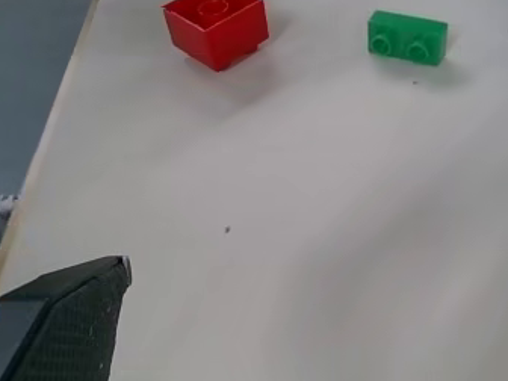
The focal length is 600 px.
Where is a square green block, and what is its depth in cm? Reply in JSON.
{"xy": [415, 40], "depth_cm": 24.6}
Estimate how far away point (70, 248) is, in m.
0.209
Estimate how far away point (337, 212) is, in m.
0.210
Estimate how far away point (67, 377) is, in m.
0.075
